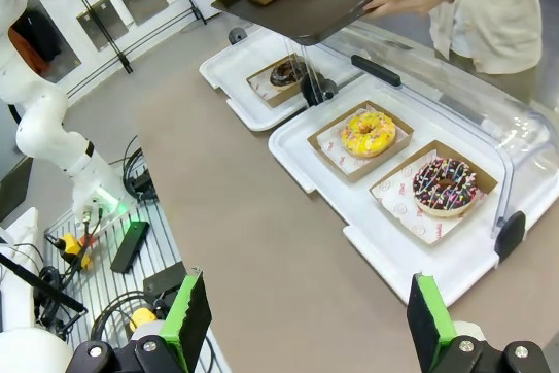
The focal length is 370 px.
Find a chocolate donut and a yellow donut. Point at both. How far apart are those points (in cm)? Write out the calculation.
Chocolate donut: pixel (288, 67), depth: about 85.6 cm
Yellow donut: pixel (369, 134), depth: about 61.4 cm
Difference across the image: about 23.4 cm
Depth difference = 85.6 - 61.4 = 24.2 cm
Distance = sqrt(difference across the image^2 + depth difference^2) = sqrt(23.4^2 + 24.2^2) = 33.7 cm
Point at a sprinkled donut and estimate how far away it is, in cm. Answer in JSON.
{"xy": [445, 183], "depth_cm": 49.3}
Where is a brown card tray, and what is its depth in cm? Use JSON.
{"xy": [312, 12], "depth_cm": 55.9}
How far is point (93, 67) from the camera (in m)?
3.724
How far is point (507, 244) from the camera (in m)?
0.402
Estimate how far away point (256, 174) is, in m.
0.699
